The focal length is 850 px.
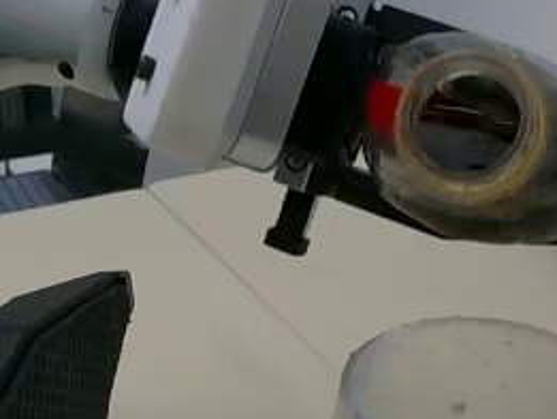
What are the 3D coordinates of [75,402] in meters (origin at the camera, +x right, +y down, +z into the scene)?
(-0.019, 0.019, 0.082)

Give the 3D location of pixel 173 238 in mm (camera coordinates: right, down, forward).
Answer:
(-74, 21, 614)

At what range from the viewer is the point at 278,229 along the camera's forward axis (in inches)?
9.29

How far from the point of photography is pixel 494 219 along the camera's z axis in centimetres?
17.2

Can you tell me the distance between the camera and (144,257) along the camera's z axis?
59.1 cm

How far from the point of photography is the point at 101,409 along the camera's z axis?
0.303 feet

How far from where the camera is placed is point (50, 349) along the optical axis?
0.245ft

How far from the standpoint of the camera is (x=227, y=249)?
58.8cm

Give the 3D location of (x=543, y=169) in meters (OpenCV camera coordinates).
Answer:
(0.052, -0.008, 0.163)

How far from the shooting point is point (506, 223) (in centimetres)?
17.3

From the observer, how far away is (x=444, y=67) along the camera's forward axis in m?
0.174

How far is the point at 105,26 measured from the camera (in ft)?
0.750
